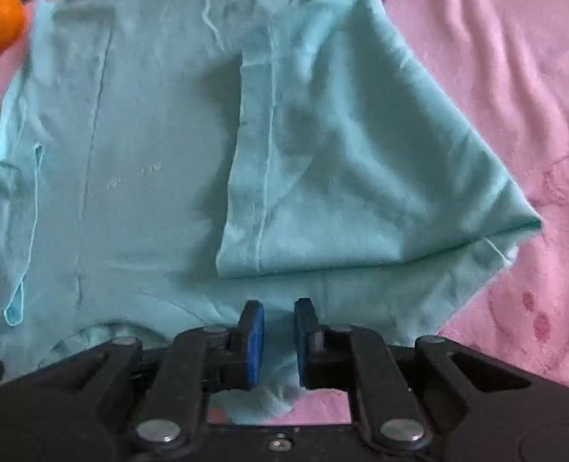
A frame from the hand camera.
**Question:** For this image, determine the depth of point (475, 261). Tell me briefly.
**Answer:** Point (475, 261) appears at a camera distance of 0.138 meters.

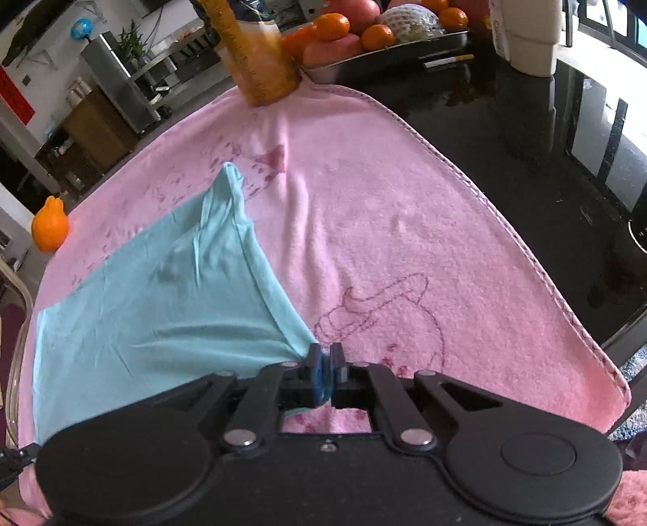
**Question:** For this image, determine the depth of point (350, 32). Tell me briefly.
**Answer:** Point (350, 32) appears at a camera distance of 0.275 meters.

